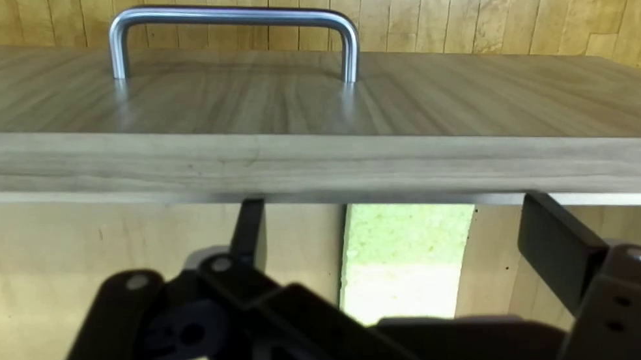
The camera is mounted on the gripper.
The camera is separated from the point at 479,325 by 10cm.
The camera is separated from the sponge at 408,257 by 27cm.
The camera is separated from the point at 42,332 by 30cm.
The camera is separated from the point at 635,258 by 11cm.
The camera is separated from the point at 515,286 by 31cm.
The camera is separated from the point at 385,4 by 90cm.
